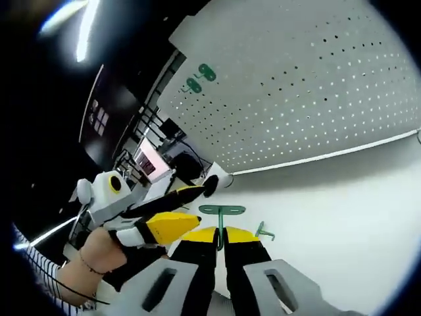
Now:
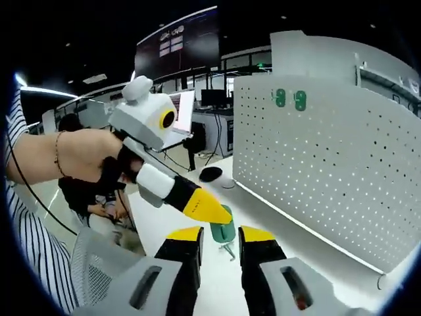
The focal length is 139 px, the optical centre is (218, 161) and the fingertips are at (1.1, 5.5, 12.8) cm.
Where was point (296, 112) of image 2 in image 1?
[213, 83]
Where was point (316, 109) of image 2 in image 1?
[223, 65]
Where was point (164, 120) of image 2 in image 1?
[114, 186]
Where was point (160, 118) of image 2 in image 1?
[110, 188]
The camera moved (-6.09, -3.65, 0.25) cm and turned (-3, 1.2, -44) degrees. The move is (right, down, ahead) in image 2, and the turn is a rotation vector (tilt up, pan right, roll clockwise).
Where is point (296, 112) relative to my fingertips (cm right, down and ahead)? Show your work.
In image 1: (213, 83)
Lens distortion: too large to triangulate
Depth by eye ≈ 26.0 cm
Right of the camera ≈ 17.1 cm
Down from the camera ≈ -10.8 cm
Offset = (right, down, depth) - fingertips = (17.1, -10.8, 26.0) - (1.1, 5.5, 12.8) = (16.0, -16.3, 13.2) cm
Between the fingers? no
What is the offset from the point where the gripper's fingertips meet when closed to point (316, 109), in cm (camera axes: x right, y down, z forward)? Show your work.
In image 1: (223, 65)
Lens distortion: too large to triangulate
Depth by eye ≈ 21.7 cm
Right of the camera ≈ 19.9 cm
Down from the camera ≈ -10.6 cm
Offset = (right, down, depth) - fingertips = (19.9, -10.6, 21.7) - (1.1, 5.5, 12.8) = (18.8, -16.1, 8.9) cm
Between the fingers? no
